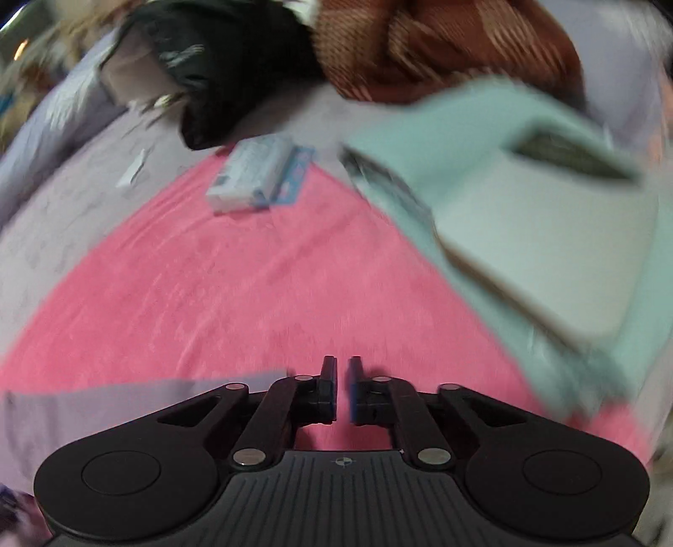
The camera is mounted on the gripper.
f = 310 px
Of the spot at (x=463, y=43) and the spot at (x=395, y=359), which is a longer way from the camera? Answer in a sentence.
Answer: Between the spot at (x=395, y=359) and the spot at (x=463, y=43), the one that lies farther from the camera is the spot at (x=463, y=43).
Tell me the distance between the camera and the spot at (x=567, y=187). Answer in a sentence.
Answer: Along the camera's viewing axis, the spot at (x=567, y=187) is 6.3 inches out.
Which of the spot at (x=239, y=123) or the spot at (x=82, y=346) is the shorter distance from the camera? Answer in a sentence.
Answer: Weighing the spot at (x=239, y=123) against the spot at (x=82, y=346) for camera distance, the nearer is the spot at (x=82, y=346).
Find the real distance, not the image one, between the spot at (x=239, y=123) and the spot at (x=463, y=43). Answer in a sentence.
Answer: The straight-line distance between the spot at (x=239, y=123) and the spot at (x=463, y=43) is 11.9 inches.
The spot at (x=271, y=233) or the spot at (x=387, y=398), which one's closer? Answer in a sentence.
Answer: Of the spot at (x=387, y=398) and the spot at (x=271, y=233), the shallower in depth is the spot at (x=387, y=398).
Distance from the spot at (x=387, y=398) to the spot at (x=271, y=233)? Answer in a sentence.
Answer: Between the spot at (x=271, y=233) and the spot at (x=387, y=398), the distance is 7.5 inches.
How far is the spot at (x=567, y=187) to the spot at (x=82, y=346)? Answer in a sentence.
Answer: The real-world distance between the spot at (x=567, y=187) and the spot at (x=82, y=346) is approximately 17.3 inches.
